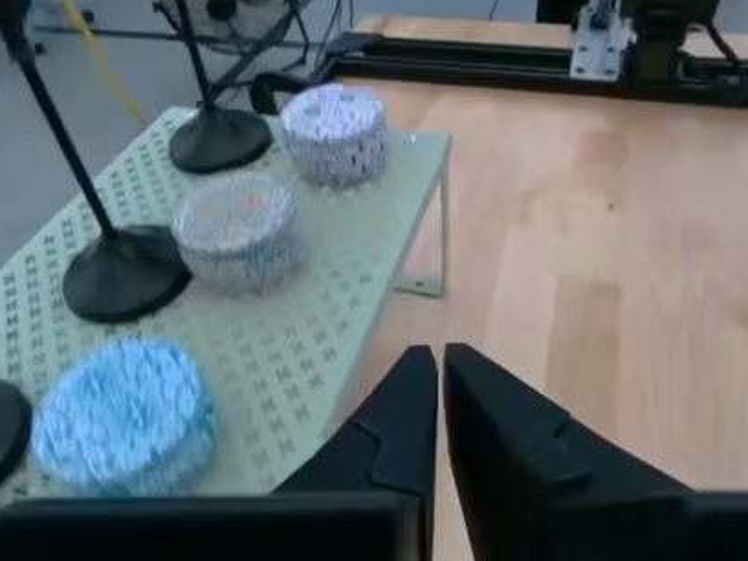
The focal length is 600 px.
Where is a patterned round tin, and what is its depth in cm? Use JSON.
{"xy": [125, 431], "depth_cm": 20.6}
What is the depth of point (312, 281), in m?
0.305
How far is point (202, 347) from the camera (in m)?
0.281
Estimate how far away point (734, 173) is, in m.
0.546
